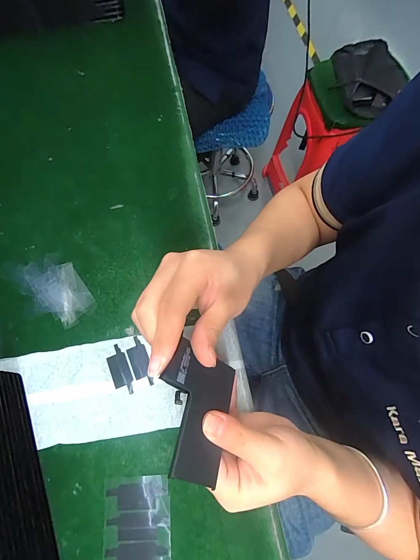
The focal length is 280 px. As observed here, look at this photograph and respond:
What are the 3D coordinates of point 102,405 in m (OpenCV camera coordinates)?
(-0.103, 0.121, 0.246)

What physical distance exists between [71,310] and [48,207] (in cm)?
13.9

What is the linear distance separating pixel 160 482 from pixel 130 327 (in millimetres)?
144

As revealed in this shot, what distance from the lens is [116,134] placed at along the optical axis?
384 mm

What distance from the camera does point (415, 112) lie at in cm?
22.8

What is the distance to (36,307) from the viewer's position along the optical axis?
0.284 metres

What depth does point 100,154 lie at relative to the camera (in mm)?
371

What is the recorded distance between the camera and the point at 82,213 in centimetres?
33.3

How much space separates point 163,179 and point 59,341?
226mm

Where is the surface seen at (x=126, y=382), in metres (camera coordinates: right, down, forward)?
(-0.082, 0.102, 0.256)

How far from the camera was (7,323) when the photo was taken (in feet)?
0.901

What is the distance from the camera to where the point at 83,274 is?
30.2 centimetres

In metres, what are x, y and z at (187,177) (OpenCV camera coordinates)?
(-0.030, -0.124, 0.361)

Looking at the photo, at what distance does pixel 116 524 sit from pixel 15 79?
0.599 meters

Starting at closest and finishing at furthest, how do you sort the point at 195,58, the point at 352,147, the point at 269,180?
1. the point at 352,147
2. the point at 195,58
3. the point at 269,180

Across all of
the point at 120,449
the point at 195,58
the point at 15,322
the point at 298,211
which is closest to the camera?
the point at 120,449

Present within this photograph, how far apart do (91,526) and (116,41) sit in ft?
2.096

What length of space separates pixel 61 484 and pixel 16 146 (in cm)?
41.1

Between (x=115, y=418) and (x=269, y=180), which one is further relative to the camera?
(x=269, y=180)

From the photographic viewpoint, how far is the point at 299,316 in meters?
0.441

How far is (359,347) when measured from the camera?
0.271m

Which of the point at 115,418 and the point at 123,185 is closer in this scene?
the point at 115,418

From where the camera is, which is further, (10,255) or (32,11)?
(32,11)
